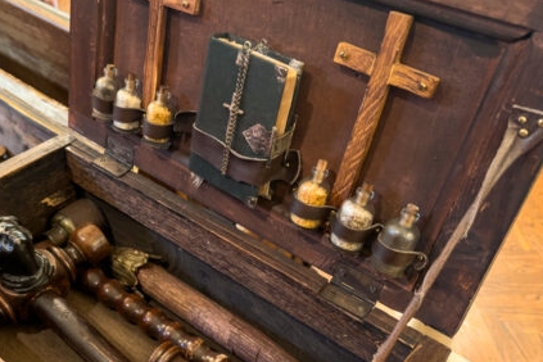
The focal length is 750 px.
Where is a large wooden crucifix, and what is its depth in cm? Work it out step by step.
Position in the image: (375, 94)
Edge pixels: (336, 204), (403, 14)
Size in the image = √((403 - 336)² + (204 - 14)²) = 201 px
Physical size ≈ 16.9 cm
Distance = focal length × physical size / size in the image = 750 × 16.9 / 201 = 63.1 cm
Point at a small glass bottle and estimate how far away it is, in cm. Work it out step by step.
Position in the image: (397, 243)
Edge pixels: (384, 274), (415, 204)
Size in the image = √((415 - 384)² + (274 - 204)²) = 77 px
Physical size ≈ 6.6 cm
Distance = focal length × physical size / size in the image = 750 × 6.6 / 77 = 64.3 cm
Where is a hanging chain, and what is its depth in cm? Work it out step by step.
Position in the image: (235, 103)
Edge pixels: (222, 175), (247, 40)
Size in the image = √((247 - 222)² + (175 - 40)²) = 137 px
Physical size ≈ 12.3 cm
Distance = focal length × physical size / size in the image = 750 × 12.3 / 137 = 67.3 cm
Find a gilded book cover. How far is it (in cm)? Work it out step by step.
Position in the image: (244, 117)
Edge pixels: (238, 198), (250, 41)
Size in the image = √((250 - 238)² + (198 - 41)²) = 157 px
Physical size ≈ 14.6 cm
Distance = focal length × physical size / size in the image = 750 × 14.6 / 157 = 69.7 cm
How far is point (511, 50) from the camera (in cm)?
56.8
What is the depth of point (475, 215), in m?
0.619
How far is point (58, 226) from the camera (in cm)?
89.9
